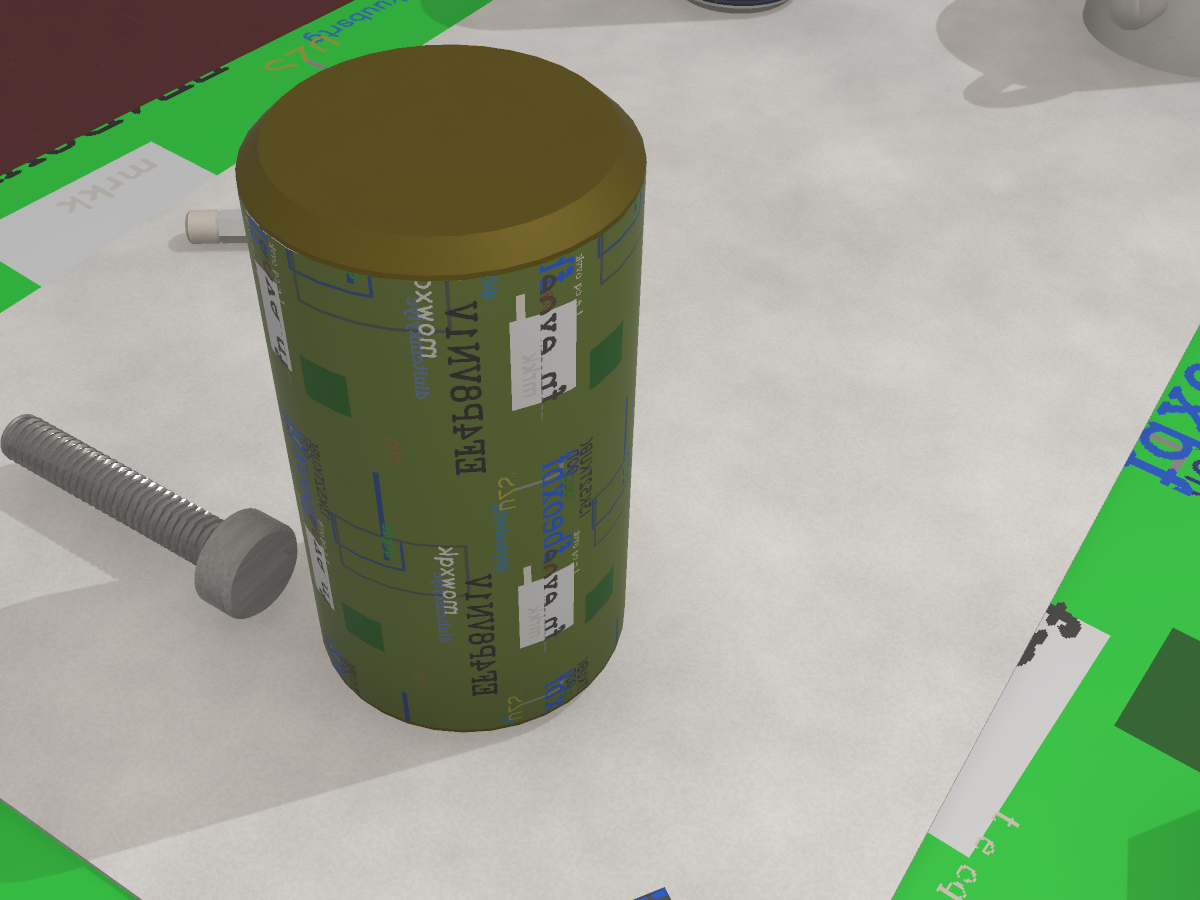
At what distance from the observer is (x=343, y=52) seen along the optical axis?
0.49 meters

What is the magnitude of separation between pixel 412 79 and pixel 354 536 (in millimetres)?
80

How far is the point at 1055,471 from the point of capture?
1.126 ft

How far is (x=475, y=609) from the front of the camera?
253mm

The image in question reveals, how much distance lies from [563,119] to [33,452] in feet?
0.55

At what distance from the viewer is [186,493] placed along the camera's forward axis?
1.089ft

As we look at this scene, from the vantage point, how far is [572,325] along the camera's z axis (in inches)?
8.54

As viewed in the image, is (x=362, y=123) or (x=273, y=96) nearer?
(x=362, y=123)

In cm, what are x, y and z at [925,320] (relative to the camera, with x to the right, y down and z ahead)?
(9.1, -3.6, 38.6)

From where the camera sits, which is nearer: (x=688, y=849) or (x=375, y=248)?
(x=375, y=248)

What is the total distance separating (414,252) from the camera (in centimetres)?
20.1

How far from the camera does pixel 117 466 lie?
317 mm

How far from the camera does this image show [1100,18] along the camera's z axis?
19.79 inches

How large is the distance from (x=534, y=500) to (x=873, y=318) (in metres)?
0.18

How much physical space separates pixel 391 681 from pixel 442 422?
0.07 m

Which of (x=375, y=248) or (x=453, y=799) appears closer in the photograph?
(x=375, y=248)

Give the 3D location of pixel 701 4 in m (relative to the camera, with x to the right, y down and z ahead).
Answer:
(0.038, -0.166, 0.516)
